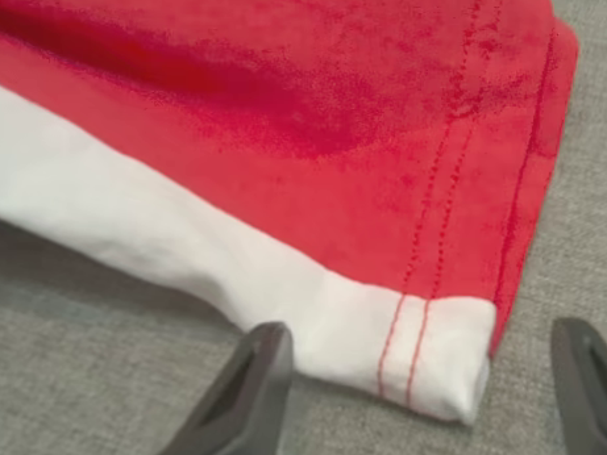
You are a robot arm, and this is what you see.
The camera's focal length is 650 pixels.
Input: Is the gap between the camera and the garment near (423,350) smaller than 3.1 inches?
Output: no
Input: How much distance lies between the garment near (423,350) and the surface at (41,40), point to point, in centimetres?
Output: 10.1 centimetres
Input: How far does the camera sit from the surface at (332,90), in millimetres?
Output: 139 millimetres
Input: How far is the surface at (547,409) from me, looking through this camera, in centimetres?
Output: 10.5 centimetres
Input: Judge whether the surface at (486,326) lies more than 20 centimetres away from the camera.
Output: no
